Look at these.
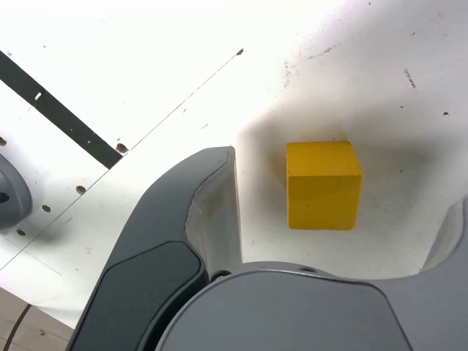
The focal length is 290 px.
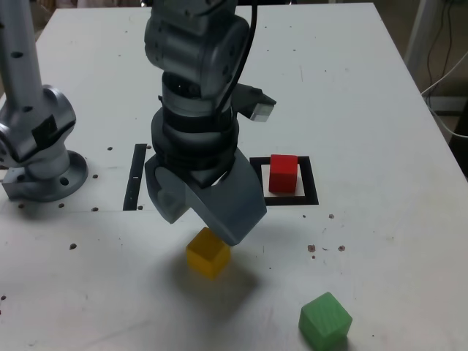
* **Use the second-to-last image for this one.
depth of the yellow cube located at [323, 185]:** 6.2 inches.
